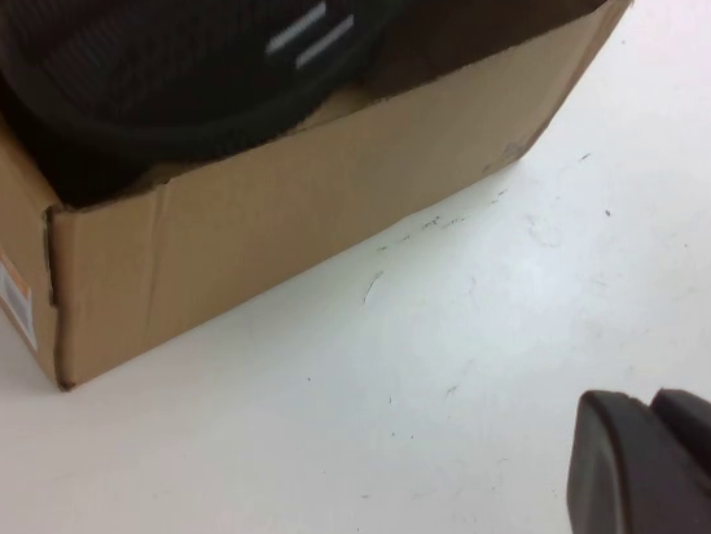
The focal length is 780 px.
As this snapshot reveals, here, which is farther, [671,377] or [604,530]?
[671,377]

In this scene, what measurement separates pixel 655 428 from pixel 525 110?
341 millimetres

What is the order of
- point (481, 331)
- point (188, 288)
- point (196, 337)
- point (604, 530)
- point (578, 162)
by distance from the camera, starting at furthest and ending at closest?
point (578, 162) > point (481, 331) > point (196, 337) > point (188, 288) > point (604, 530)

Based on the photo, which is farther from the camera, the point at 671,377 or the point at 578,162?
the point at 578,162

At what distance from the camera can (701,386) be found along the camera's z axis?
428mm

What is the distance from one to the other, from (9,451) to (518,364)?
24.2 centimetres

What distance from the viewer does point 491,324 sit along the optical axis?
1.361 feet

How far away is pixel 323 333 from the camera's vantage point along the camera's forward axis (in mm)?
384

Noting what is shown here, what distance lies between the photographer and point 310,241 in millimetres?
371

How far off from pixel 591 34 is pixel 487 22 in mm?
83

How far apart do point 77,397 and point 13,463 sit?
3.6 cm

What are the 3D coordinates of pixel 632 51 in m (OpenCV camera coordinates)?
(0.205, -0.160, 0.596)

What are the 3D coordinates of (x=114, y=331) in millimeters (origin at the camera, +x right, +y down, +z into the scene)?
(-96, 26, 314)

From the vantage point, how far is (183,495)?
322mm

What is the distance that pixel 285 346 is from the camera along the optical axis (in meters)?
0.38

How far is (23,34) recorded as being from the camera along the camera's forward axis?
238 mm

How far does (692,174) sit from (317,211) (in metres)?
0.30

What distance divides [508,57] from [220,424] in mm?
203

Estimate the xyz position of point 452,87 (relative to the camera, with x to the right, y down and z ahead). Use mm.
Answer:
(41, -75, 333)

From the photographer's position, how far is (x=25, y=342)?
338 millimetres

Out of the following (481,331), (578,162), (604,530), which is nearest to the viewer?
(604,530)

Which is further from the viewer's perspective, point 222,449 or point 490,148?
point 490,148

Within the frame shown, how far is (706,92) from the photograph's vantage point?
0.59m
